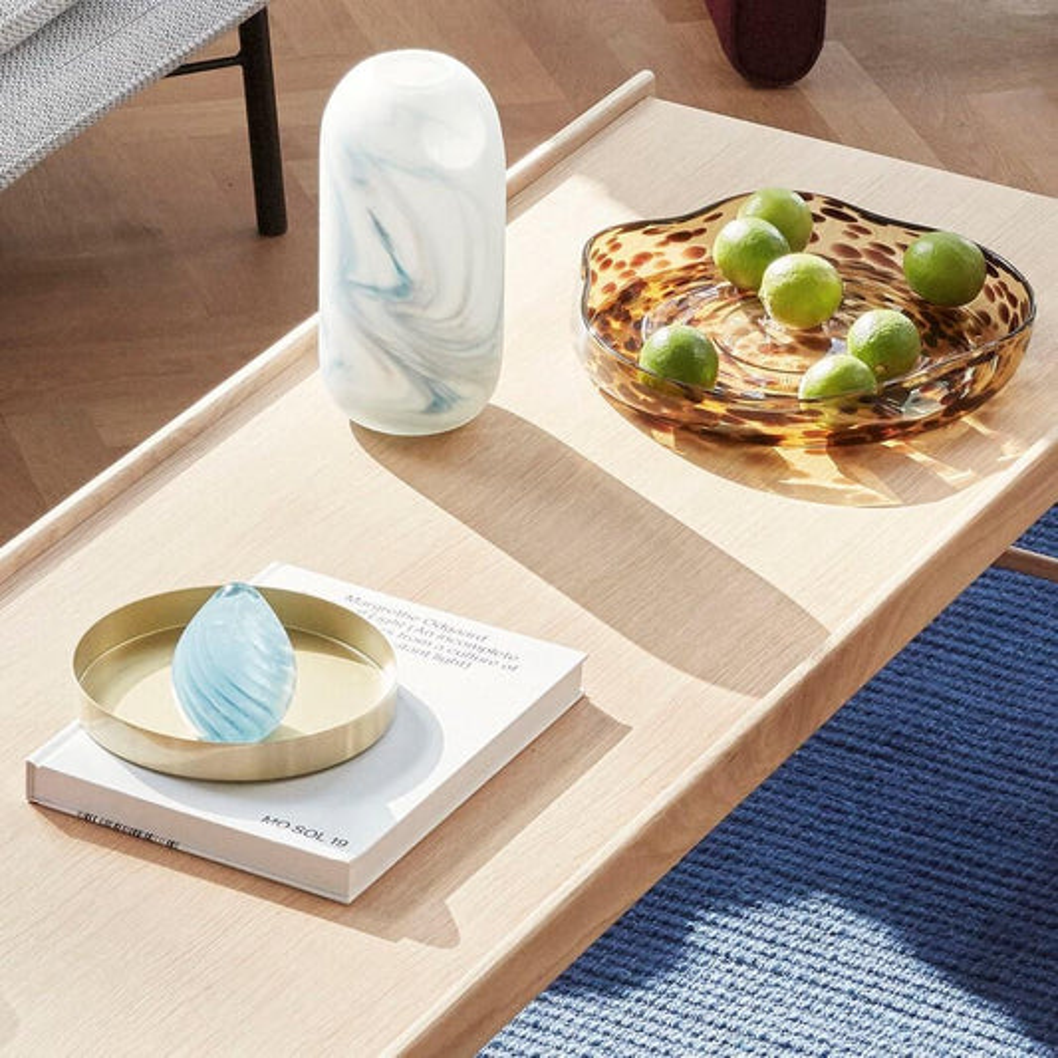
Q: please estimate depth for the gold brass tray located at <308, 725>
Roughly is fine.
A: 184 centimeters
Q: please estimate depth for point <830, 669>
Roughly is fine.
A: 191 centimeters
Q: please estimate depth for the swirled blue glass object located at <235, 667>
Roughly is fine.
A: 178 centimeters
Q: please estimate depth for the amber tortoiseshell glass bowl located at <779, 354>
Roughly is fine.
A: 219 centimeters
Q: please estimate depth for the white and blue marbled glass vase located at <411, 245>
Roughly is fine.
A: 201 centimeters
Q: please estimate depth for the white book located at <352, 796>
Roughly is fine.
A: 178 centimeters
